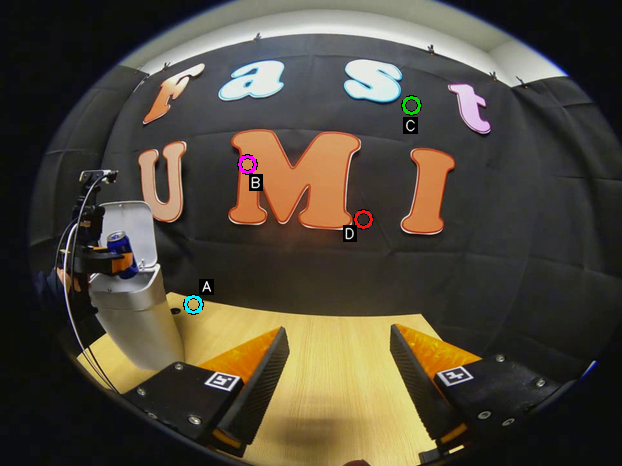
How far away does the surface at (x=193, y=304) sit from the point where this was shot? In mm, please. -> approx. 675 millimeters
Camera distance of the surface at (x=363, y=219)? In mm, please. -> approx. 563 millimeters
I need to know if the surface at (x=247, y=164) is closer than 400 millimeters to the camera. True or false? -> false
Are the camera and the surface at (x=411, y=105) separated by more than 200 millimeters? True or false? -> true
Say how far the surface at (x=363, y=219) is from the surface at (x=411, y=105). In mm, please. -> approx. 445 millimeters
